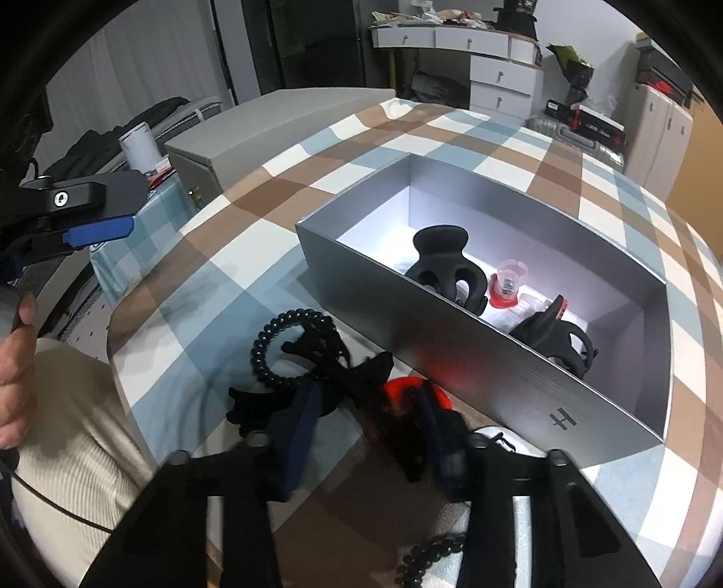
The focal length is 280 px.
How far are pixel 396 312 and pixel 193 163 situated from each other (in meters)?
0.415

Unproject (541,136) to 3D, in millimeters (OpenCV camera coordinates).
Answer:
(310, -322, 356)

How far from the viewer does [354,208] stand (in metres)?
0.144

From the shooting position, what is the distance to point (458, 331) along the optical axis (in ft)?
0.310

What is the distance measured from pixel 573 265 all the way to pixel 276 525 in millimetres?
211

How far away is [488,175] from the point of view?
0.257 m

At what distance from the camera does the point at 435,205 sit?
6.86 inches

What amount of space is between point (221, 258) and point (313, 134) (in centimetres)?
25.0

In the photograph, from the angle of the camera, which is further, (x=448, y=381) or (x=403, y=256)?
(x=403, y=256)

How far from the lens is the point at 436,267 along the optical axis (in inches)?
5.58

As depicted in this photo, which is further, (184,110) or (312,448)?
(184,110)

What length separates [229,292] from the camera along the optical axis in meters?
0.185

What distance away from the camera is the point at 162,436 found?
0.124 m

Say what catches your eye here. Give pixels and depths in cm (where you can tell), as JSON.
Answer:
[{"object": "round red disc", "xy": [407, 389], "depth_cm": 13.2}, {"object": "black spiral hair tie", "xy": [260, 353]}, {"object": "open grey cardboard box", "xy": [453, 324], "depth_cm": 9.4}, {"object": "black lace bow hair clip", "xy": [347, 368]}]

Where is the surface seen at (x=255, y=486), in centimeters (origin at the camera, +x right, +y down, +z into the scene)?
(-2.8, 4.3, 5.5)

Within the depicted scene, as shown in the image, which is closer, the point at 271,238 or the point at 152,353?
the point at 152,353

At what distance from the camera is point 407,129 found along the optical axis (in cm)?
34.8

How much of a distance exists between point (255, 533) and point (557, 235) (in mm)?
180
